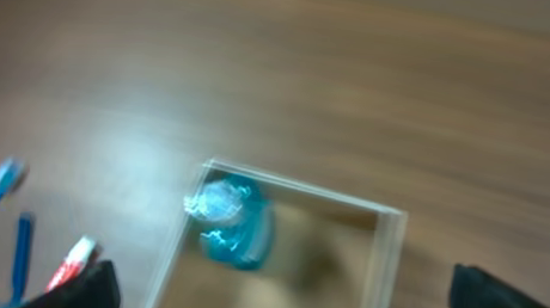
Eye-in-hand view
If the gripper drifted off the toothpaste tube at (80, 258) and ended up over the blue mouthwash bottle at (230, 207), which way did it drift, right or left?
right
Cropping steadily from the right border, which object starts losing pixels first: the toothpaste tube at (80, 258) or the blue mouthwash bottle at (230, 207)?
the blue mouthwash bottle
Using screen coordinates where y increases downward, is the dy needed to move a cursor from the toothpaste tube at (80, 258) to the blue mouthwash bottle at (230, 207) positive or negative?
negative
